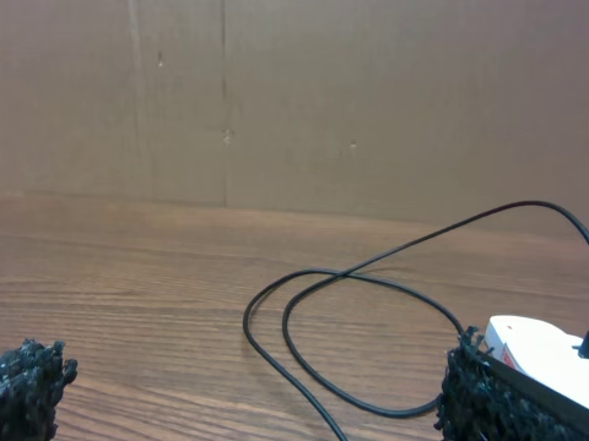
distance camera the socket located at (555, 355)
Roughly 0.295 meters.
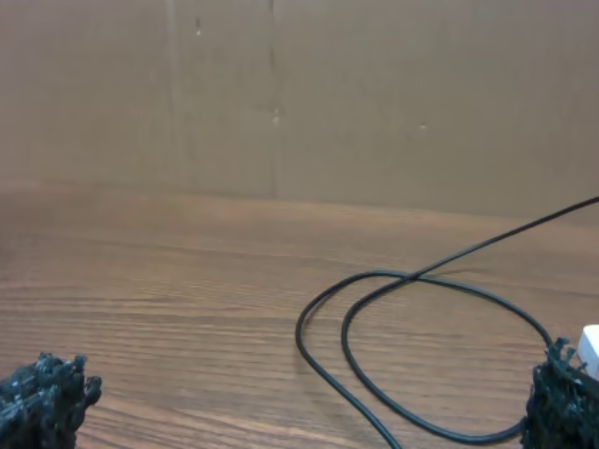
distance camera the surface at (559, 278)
Roughly 0.469 meters.
